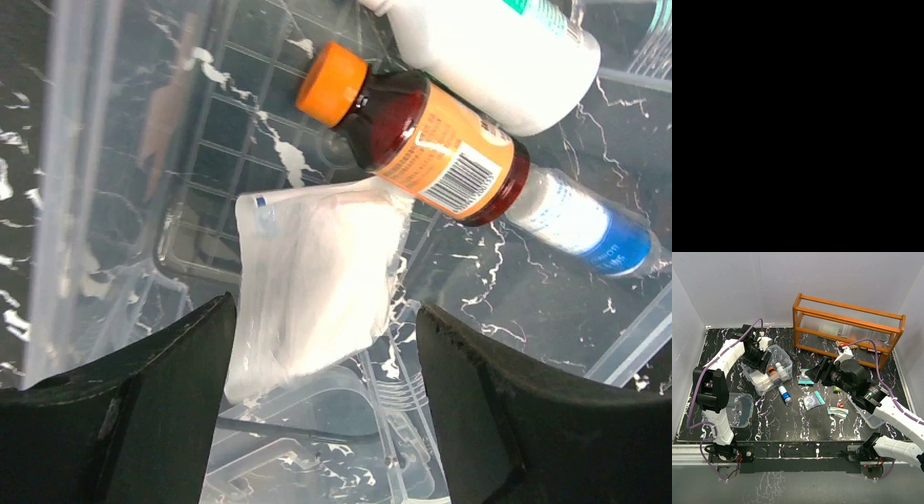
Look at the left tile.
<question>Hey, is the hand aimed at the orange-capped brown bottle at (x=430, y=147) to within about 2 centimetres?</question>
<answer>no</answer>
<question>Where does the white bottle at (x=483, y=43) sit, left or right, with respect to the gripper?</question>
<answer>From what I can see, right.</answer>
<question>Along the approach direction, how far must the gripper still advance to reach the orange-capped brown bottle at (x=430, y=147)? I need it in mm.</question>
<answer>It's 55 millimetres.</answer>
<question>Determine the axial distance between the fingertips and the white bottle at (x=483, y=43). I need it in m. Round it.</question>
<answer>I'd say 0.07 metres.</answer>
